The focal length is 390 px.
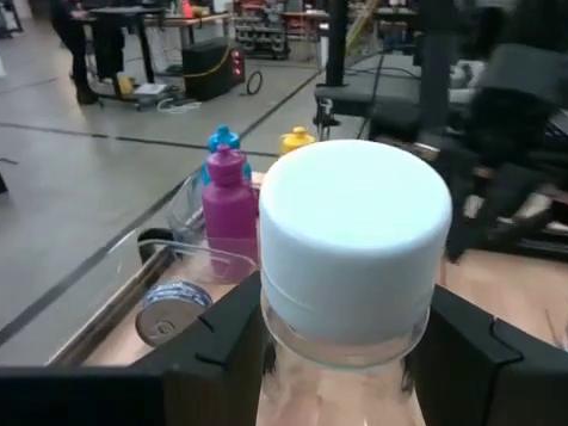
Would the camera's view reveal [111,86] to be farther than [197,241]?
Yes

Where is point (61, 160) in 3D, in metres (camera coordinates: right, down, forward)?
(-1.785, -0.421, 3.168)

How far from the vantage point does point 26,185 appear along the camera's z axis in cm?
280.7

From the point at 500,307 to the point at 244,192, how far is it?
382mm

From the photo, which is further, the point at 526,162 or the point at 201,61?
the point at 201,61

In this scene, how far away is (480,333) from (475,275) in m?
0.570

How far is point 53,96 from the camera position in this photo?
4.722m

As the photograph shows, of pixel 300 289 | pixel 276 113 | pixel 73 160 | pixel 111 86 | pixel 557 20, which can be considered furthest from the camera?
pixel 111 86

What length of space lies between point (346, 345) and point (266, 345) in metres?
0.026

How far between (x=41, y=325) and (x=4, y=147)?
242.2 centimetres

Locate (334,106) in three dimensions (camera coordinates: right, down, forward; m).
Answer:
(0.132, -0.274, 0.997)

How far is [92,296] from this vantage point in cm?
181.1

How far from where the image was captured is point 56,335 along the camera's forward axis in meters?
1.613

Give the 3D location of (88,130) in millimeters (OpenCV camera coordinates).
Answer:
(-1843, -779, 3729)

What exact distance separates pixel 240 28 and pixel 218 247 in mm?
5772

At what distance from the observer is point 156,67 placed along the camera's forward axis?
491.0 centimetres

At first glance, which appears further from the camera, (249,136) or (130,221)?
(249,136)

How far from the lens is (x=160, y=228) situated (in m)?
0.628

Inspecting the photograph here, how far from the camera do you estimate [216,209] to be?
511mm

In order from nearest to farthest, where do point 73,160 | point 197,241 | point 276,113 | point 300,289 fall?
point 300,289, point 197,241, point 73,160, point 276,113

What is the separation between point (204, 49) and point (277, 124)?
4.466ft

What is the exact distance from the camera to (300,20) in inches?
233.03

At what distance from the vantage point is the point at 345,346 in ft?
0.225
